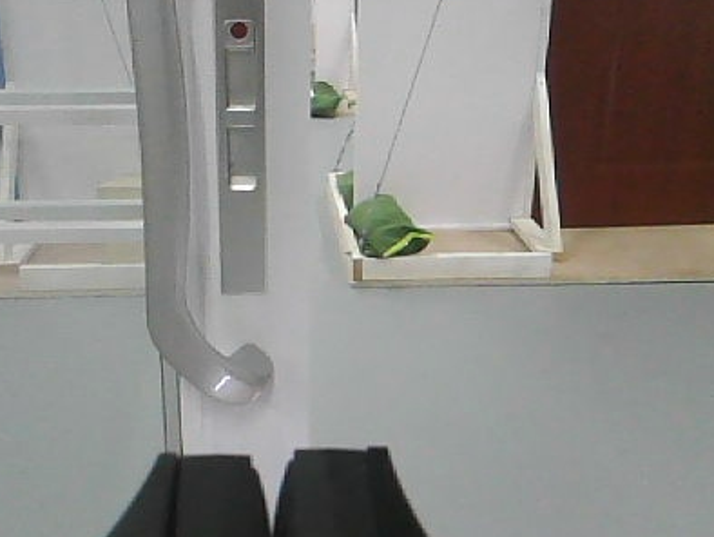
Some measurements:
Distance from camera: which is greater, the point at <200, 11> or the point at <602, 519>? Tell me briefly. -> The point at <602, 519> is more distant.
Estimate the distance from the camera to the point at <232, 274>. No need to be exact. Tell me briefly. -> Depth: 48 cm.
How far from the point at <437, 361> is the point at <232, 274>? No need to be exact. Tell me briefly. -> It's about 179 cm.
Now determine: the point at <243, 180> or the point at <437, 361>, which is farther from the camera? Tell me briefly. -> It's the point at <437, 361>.
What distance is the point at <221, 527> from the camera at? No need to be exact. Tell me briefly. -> About 10 cm.
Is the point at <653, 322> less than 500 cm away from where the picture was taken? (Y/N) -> Y
